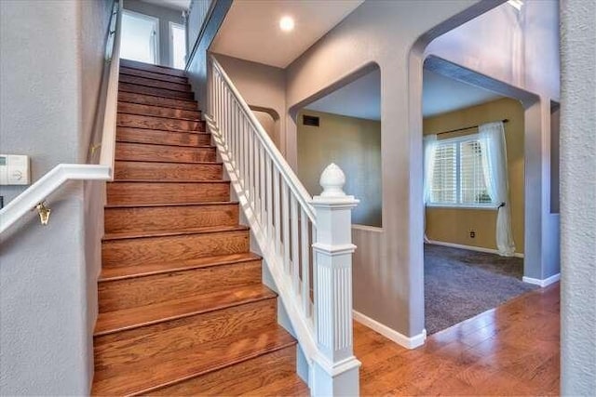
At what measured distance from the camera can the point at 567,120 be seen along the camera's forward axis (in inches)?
16.0

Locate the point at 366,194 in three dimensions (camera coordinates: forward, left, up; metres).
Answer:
(6.32, -1.43, 0.08)

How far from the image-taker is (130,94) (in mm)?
3549

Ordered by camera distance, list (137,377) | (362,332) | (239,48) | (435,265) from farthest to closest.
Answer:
(435,265) > (239,48) > (362,332) > (137,377)

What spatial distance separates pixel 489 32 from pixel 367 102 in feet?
7.67

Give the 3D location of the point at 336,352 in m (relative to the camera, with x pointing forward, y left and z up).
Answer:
(1.46, -0.19, -0.74)

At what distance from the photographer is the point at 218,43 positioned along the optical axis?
123 inches

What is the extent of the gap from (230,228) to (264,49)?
208 centimetres

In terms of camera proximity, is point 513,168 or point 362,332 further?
point 513,168

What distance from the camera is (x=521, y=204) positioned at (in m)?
4.95

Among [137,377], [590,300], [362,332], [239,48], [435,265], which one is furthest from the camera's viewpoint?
[435,265]

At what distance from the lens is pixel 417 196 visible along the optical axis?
223 centimetres

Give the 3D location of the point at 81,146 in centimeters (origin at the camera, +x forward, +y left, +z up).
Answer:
(119, 85, 21)

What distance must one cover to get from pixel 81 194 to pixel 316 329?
4.01 ft

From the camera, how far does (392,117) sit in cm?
228

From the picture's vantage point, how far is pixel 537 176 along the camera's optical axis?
139 inches

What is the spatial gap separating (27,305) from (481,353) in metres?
2.55

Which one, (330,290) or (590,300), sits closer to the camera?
(590,300)

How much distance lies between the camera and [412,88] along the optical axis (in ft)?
7.11

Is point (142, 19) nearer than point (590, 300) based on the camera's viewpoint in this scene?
No

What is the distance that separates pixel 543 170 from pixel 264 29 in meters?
3.47

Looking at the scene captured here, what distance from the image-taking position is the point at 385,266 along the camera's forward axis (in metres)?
2.40

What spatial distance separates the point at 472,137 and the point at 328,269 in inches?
209
